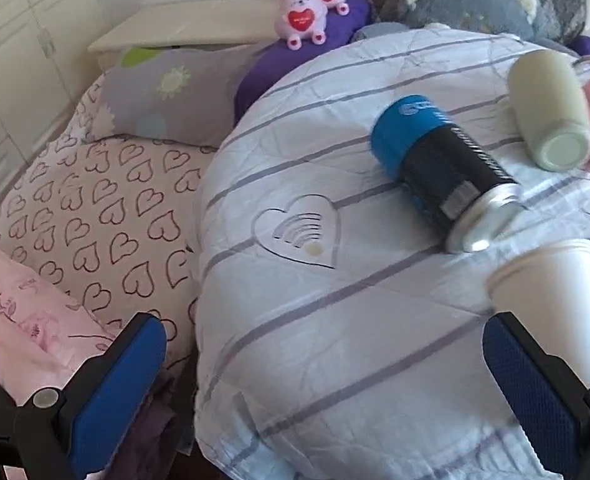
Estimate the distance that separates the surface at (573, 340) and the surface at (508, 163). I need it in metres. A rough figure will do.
0.19
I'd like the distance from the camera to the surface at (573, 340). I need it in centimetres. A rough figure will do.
16
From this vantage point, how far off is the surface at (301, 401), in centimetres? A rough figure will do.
22
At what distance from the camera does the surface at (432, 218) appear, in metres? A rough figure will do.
0.24
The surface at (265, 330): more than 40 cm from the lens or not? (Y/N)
N
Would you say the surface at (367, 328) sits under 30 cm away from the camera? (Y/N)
Y
